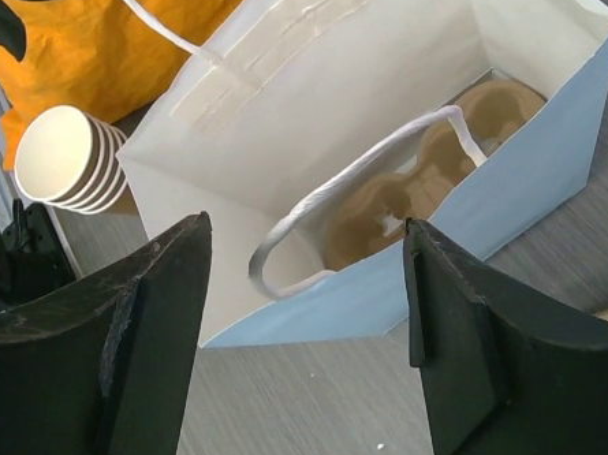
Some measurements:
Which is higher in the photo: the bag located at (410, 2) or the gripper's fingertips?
the bag located at (410, 2)
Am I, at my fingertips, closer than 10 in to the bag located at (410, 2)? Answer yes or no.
yes
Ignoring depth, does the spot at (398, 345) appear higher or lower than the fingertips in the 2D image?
lower
